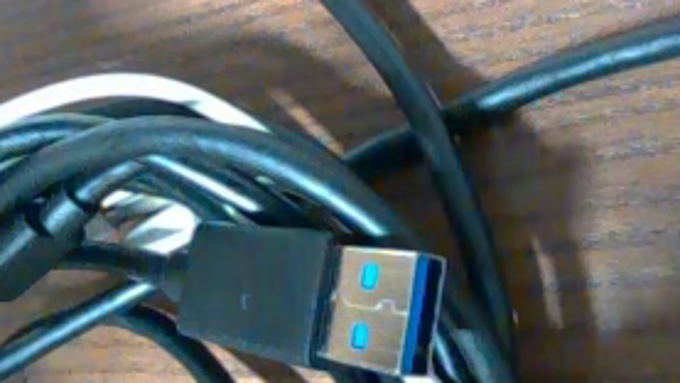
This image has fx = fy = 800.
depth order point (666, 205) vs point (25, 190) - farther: Point (25, 190)
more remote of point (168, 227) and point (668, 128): Point (168, 227)
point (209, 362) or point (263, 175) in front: Point (263, 175)
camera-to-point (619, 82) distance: 10 centimeters
